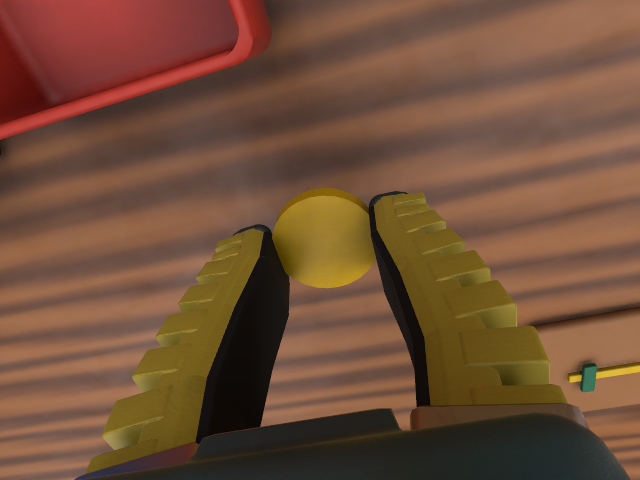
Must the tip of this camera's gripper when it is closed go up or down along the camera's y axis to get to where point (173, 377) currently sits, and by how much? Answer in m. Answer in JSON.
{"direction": "down", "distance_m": 0.026}

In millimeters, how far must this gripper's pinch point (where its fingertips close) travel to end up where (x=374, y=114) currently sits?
62

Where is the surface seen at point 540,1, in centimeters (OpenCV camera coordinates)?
(8.0, -8.7, 13.6)

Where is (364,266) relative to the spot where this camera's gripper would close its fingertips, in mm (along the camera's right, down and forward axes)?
(14, 6, 3)

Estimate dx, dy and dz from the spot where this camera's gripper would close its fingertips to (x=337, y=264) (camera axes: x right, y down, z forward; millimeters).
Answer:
(4, 6, 0)

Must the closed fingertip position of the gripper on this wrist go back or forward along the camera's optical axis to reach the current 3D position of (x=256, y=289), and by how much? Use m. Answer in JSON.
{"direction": "back", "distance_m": 0.029}

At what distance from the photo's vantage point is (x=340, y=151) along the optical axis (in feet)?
0.542

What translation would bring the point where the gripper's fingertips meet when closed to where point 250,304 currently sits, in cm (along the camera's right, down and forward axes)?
(-2.2, 1.5, -3.4)

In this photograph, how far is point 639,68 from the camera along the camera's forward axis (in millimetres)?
146

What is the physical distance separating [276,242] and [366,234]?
33 mm

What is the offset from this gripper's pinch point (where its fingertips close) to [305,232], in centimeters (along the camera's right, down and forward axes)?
(-0.8, -0.6, -0.6)

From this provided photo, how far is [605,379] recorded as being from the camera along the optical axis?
223 mm

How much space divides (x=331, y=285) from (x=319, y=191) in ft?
0.127

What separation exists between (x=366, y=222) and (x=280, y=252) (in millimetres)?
34

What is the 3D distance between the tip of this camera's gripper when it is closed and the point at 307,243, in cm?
0.9

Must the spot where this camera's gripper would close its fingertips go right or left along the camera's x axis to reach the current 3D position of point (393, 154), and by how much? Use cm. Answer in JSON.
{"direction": "right", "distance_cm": 3.0}

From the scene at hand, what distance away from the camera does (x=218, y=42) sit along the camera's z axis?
0.141 meters

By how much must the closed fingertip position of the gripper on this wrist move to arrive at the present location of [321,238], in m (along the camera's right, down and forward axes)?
(-0.002, -0.004, -0.005)

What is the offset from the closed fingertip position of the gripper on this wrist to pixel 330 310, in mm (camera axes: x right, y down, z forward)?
(3, 36, 71)

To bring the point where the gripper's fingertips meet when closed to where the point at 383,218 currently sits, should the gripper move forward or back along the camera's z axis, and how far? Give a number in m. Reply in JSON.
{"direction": "back", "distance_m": 0.022}
